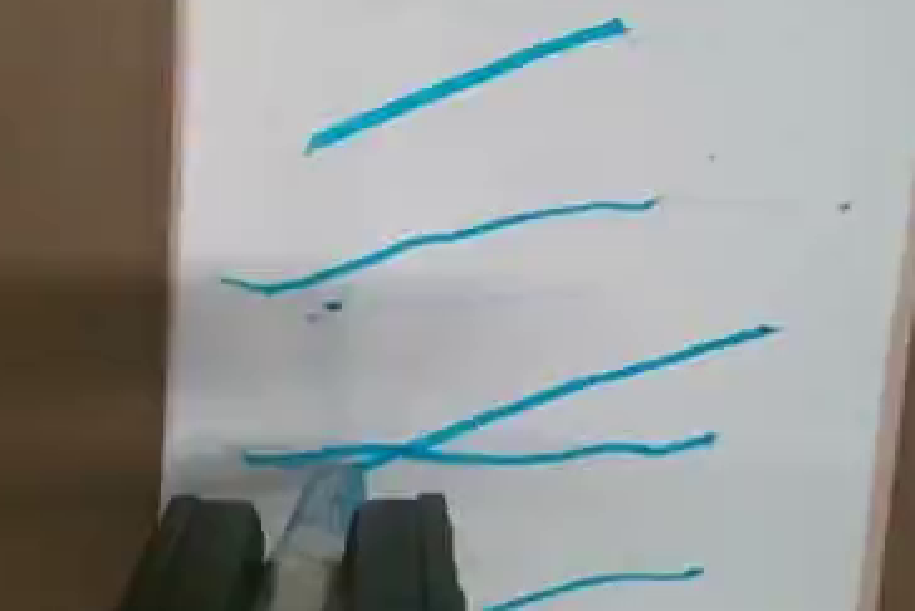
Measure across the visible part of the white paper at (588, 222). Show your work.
Actual size ≈ 21.8 cm
Edges: (178, 169), (911, 264)
Apparent size = √((911 - 178)² + (264 - 169)²) = 739 px
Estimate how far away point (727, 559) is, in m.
0.297
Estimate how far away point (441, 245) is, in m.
0.270
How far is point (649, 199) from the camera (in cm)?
27.7
